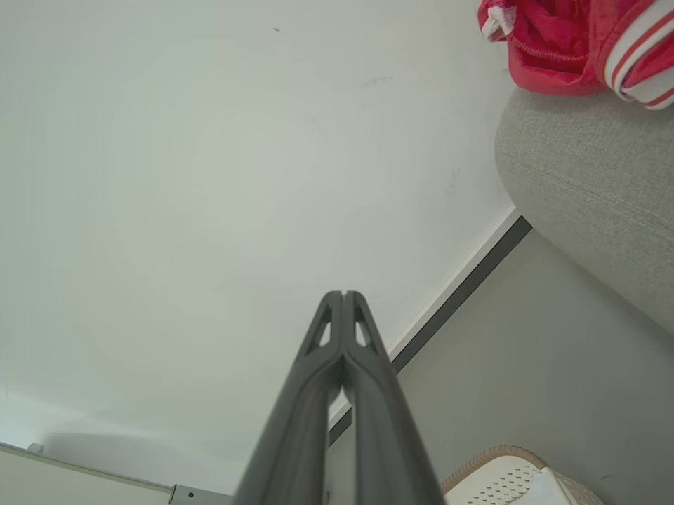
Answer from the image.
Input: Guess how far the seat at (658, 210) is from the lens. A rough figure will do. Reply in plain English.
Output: Somewhere near 8in.
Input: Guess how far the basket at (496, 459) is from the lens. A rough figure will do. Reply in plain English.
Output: Somewhere near 16in.
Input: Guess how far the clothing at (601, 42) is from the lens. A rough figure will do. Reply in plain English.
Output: Somewhere near 7in.
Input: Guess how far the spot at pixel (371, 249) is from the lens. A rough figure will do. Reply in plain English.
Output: Somewhere near 28in.
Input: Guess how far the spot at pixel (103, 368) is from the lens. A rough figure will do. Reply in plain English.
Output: Somewhere near 32in.
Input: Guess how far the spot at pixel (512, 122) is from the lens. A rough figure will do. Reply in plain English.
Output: Somewhere near 14in.
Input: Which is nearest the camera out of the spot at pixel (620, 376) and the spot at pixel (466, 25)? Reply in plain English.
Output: That would be the spot at pixel (620, 376).
